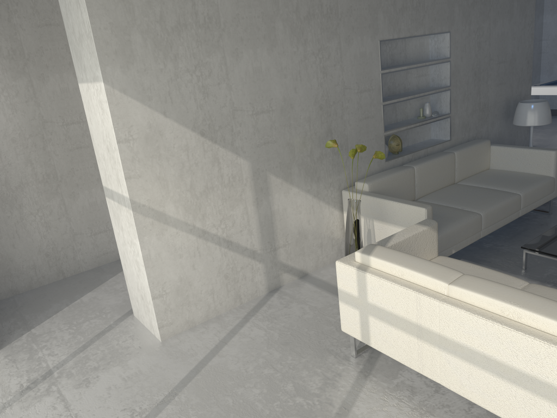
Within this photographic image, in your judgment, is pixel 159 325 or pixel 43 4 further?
pixel 43 4

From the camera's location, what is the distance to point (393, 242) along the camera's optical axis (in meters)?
2.75

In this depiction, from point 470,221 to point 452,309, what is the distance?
1662 millimetres

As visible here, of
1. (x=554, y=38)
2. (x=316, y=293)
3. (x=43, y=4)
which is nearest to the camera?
(x=316, y=293)

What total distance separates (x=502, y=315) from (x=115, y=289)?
302 centimetres

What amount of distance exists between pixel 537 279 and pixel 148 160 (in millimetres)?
2707

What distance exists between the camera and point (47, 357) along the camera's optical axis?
311 centimetres

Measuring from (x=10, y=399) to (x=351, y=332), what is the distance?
6.47 feet

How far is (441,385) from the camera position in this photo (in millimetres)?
2446

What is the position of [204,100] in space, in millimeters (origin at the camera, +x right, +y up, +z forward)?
(-458, 671, 2999)

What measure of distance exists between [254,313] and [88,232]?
1.92 m

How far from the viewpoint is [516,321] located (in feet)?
6.19

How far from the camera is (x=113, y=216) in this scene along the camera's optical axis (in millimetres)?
3194

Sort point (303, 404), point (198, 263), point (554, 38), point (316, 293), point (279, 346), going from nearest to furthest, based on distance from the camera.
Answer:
point (303, 404), point (279, 346), point (198, 263), point (316, 293), point (554, 38)

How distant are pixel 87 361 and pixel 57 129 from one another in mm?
2025

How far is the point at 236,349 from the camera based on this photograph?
9.67 ft

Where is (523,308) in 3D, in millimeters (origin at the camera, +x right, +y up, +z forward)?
(944, -382, 1858)

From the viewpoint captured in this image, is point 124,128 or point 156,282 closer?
point 124,128

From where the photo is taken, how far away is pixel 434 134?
473 centimetres

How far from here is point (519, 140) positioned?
17.7ft

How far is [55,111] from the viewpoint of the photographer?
4.00 m

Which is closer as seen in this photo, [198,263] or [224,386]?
[224,386]

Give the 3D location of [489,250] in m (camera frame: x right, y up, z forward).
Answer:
(1.68, -0.33, 3.83)
